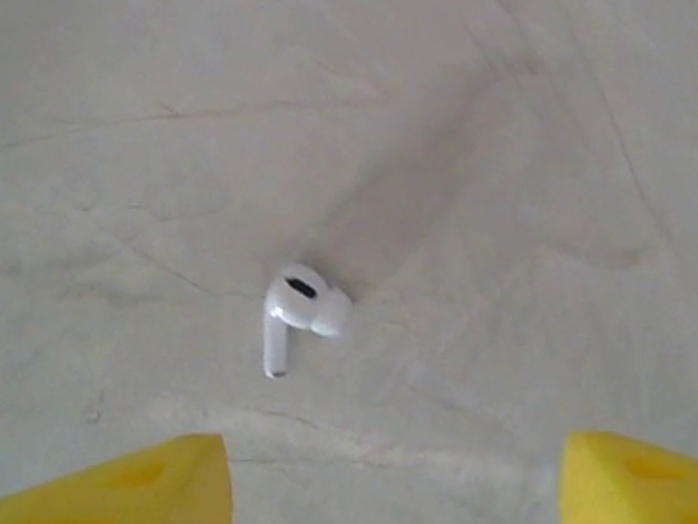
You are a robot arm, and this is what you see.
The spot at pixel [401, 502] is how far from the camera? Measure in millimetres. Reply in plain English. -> The spot at pixel [401, 502] is at a depth of 212 millimetres.
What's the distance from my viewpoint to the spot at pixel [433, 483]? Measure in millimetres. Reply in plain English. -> The depth of the spot at pixel [433, 483] is 209 millimetres.
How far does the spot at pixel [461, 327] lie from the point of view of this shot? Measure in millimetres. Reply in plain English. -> The camera depth at the spot at pixel [461, 327] is 198 millimetres.
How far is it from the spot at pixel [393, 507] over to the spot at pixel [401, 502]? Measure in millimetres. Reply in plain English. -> The straight-line distance between the spot at pixel [393, 507] and the spot at pixel [401, 502] is 3 millimetres.
